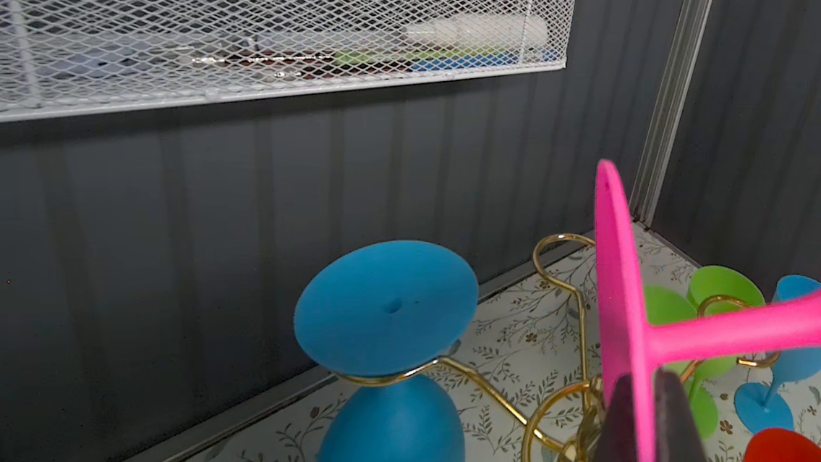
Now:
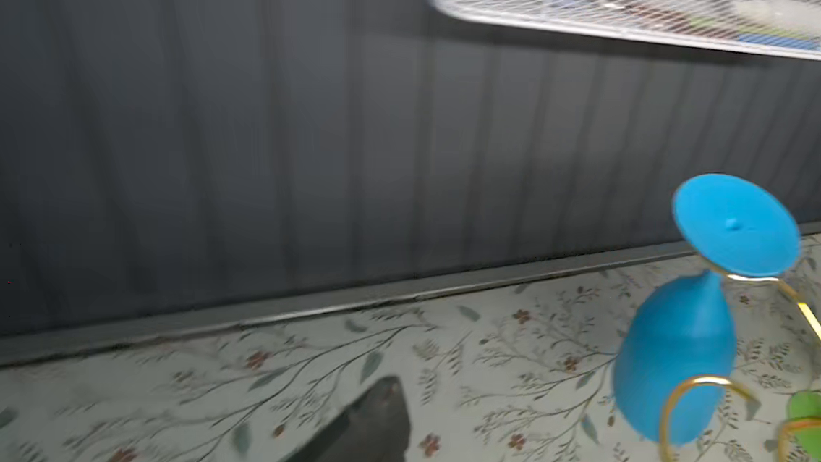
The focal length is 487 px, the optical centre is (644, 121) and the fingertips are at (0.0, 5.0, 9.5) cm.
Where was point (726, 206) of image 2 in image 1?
[379, 284]
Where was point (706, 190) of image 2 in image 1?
[349, 272]
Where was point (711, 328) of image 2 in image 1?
[422, 438]
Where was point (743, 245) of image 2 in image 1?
[400, 331]
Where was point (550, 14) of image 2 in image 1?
[82, 92]
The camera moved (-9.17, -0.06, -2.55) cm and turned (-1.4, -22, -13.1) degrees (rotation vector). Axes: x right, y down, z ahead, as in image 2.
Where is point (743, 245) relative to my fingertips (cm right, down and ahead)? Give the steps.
Same point in image 1: (400, 331)
Lens distortion: small
With the camera's turn undone = (400, 331) rotated by (1.4, 22, 13.1) degrees = (571, 260)
Parallax in x = 571 - 743 = -172 px
Pixels from centre = 571 - 644 = -73 px
Depth = (focal length · move right - pixels from centre · move ahead) / parallax = (487 · (-9.17) - (-73) · (-2.55)) / (-172) = (-4465.79 - 186.15) / (-172) = -4651.94 / (-172) = 27.0 cm
Right of the camera ≈ 5.5 cm
Down from the camera ≈ 6.4 cm
From the fingertips = (right, down, depth) - fingertips = (5.5, 6.4, 27.0) - (0.0, 5.0, 9.5) = (5.5, 1.4, 17.5) cm
Between the fingers? no
